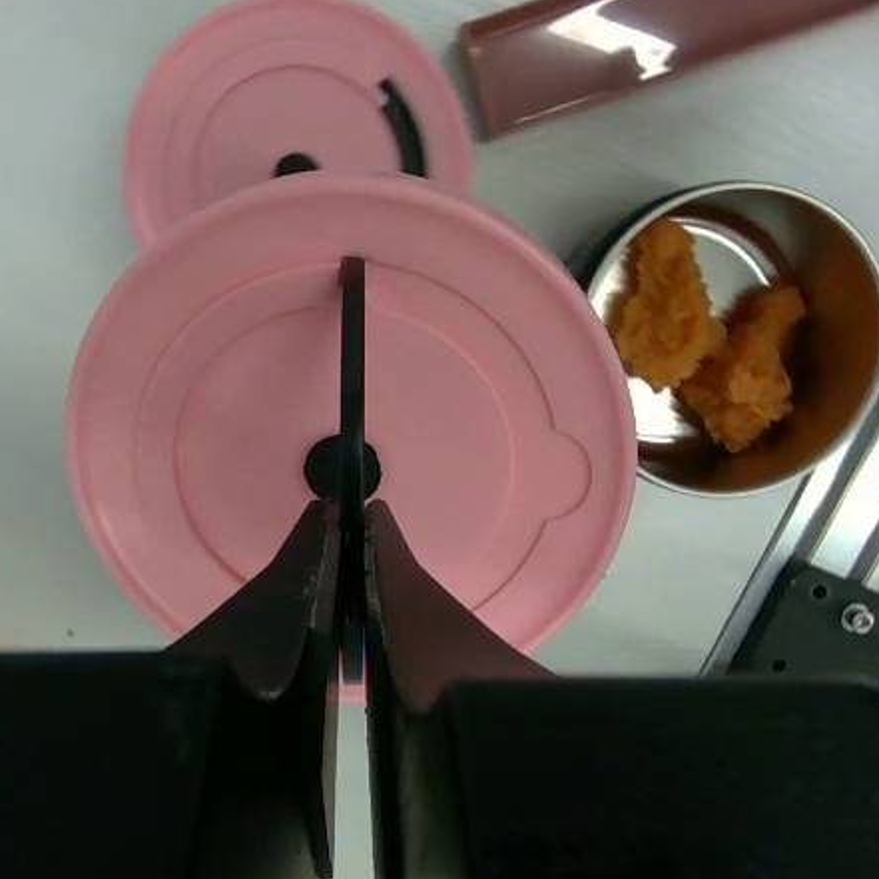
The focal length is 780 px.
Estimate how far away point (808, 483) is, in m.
0.364
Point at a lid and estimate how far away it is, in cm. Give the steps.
Pixel: (290, 82)
Opposite edges: (128, 131), (447, 81)
Span in the image = sqrt((447 - 128)^2 + (131 - 81)^2) = 323 px
Real span ≈ 11.2 cm
Depth = focal length * real span / span in the image = 780 * 11.2 / 323 = 27.0 cm
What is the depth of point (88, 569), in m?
0.375
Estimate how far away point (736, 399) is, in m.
0.318
